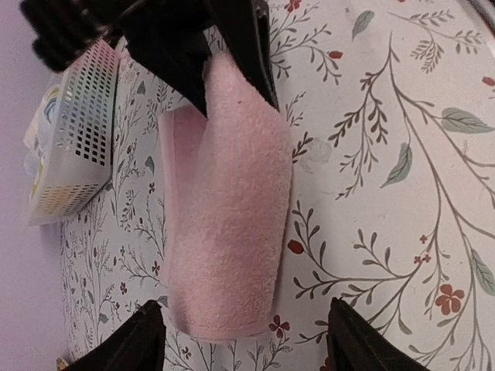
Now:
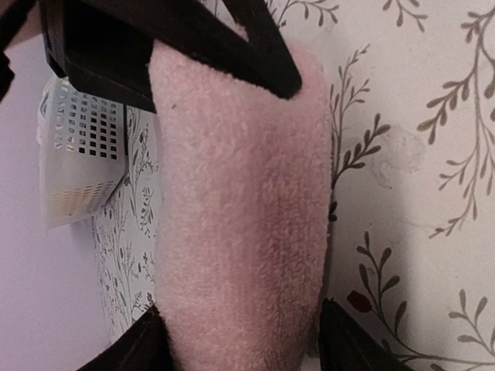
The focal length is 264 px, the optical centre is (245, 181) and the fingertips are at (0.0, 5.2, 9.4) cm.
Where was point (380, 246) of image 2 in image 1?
[306, 208]
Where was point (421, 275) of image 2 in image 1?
[333, 223]
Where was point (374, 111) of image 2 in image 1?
[304, 130]
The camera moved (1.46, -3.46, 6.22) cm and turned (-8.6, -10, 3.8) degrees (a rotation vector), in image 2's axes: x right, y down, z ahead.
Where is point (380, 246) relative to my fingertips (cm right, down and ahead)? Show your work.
In image 1: (306, 208)
Lens distortion: too large to triangulate
Depth: about 8.8 cm
Right of the camera: about 5.0 cm
Down from the camera: about 2.4 cm
Offset = (right, down, depth) - fingertips = (5.0, 2.4, 8.8) - (0.0, 5.2, 9.4) = (5.0, -2.8, -0.6) cm
Between the fingers? no
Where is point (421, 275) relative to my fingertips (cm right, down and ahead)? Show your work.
In image 1: (333, 223)
Lens distortion: too large to triangulate
Depth: about 7.5 cm
Right of the camera: about 6.2 cm
Down from the camera: about 3.3 cm
Offset = (right, down, depth) - fingertips = (6.2, 3.3, 7.5) - (0.0, 5.2, 9.4) = (6.2, -1.9, -1.9) cm
Between the fingers? no
